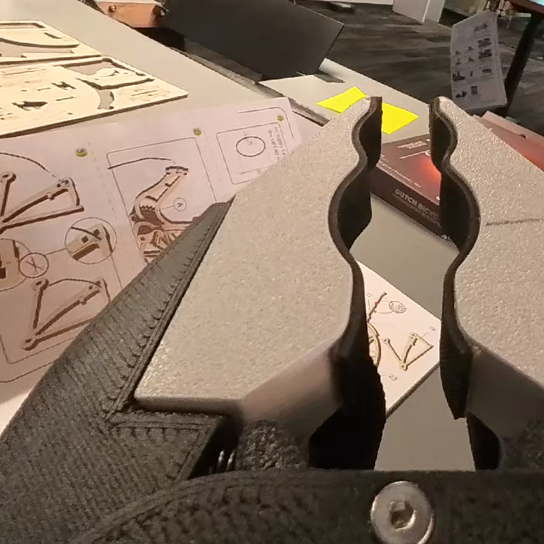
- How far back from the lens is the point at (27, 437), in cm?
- Approximately 7.6 cm
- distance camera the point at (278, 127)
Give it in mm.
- Approximately 283 mm
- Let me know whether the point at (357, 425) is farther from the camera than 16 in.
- No
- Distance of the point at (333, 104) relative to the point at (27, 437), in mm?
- Approximately 455 mm
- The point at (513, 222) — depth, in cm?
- Approximately 8.4 cm
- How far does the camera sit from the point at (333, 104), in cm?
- Approximately 48.6 cm
